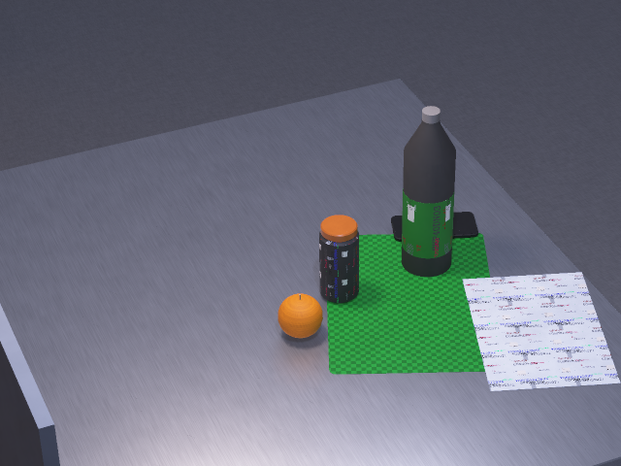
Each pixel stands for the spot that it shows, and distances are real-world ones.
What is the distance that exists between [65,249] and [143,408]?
46.2 centimetres

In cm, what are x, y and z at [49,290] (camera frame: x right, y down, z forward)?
(-45.1, 10.0, 290.6)

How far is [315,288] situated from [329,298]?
51 mm

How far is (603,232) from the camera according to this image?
15.261ft

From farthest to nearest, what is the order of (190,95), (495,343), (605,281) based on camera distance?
(190,95) → (605,281) → (495,343)

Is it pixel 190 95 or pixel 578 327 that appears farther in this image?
pixel 190 95

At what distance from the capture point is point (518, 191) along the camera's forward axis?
482.1cm

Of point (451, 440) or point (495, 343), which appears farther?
point (495, 343)

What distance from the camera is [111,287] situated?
2.910 metres

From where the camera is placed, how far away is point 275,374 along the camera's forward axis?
2.716 metres

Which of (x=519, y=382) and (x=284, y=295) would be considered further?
(x=284, y=295)

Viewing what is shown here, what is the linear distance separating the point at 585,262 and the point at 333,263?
1.868m

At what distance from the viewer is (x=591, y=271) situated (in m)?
4.507

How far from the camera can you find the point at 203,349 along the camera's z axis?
276.9cm

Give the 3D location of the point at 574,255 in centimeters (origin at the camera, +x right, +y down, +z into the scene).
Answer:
(71.9, 6.2, 456.5)

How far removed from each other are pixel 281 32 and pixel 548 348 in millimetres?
3020

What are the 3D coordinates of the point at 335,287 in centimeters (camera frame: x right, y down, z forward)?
(4.2, 9.3, 283.8)

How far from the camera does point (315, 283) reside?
291.1cm

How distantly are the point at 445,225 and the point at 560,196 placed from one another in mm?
1989

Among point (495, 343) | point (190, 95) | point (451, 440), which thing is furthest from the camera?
point (190, 95)

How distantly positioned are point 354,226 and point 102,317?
0.455 m

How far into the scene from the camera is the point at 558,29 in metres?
5.601

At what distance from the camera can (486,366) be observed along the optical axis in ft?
8.932
